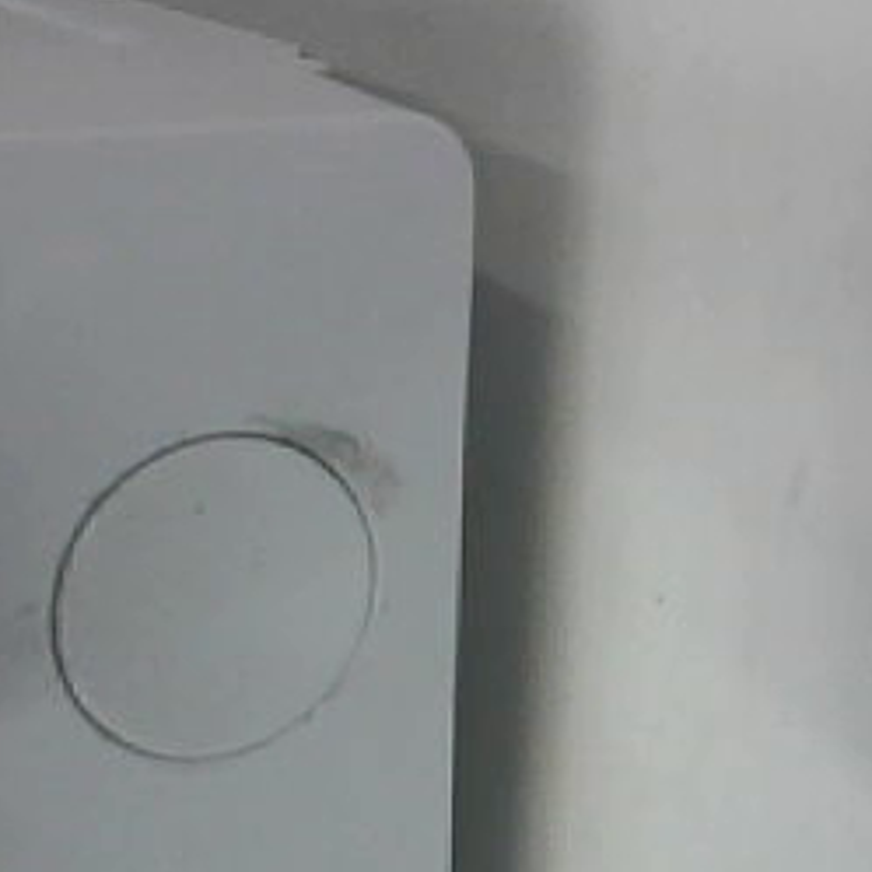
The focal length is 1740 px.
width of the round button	4 cm.
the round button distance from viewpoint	18 cm.
